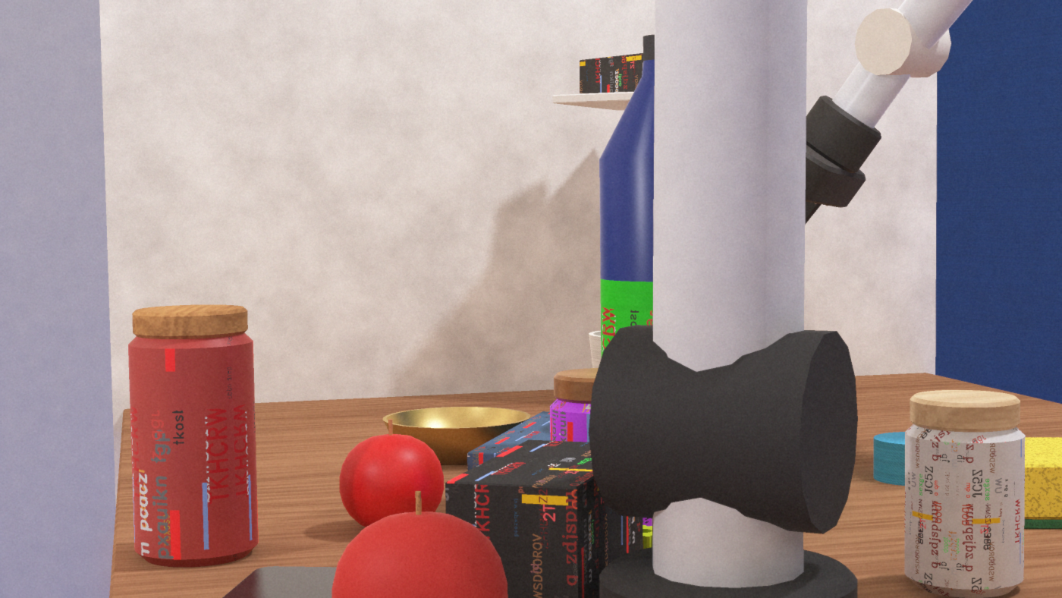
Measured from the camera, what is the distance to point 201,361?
0.892m

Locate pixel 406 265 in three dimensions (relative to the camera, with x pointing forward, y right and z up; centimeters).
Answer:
(162.8, -12.9, 3.5)

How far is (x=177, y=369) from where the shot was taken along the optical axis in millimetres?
890

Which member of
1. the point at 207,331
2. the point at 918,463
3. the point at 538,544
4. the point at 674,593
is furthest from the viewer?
the point at 207,331

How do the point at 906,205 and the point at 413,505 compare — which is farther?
the point at 906,205

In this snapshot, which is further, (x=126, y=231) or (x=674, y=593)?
(x=126, y=231)

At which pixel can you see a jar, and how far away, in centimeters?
[964,493], 80.6 centimeters

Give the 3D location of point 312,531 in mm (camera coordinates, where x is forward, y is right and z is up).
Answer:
(995, -138, -147)

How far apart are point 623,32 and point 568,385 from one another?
2.690 feet

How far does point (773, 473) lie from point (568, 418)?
0.834 feet

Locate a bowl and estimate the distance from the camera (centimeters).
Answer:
[458,439], 119.7 centimeters

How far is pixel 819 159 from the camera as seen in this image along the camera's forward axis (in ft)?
4.168

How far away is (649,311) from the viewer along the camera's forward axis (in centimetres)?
98.7

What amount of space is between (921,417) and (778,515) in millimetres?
162

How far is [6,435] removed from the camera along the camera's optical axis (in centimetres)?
383.1

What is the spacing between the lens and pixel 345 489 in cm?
97.4

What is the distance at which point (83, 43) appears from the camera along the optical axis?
3873mm

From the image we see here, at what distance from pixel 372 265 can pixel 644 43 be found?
0.665 metres

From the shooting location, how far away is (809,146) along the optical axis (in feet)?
4.292
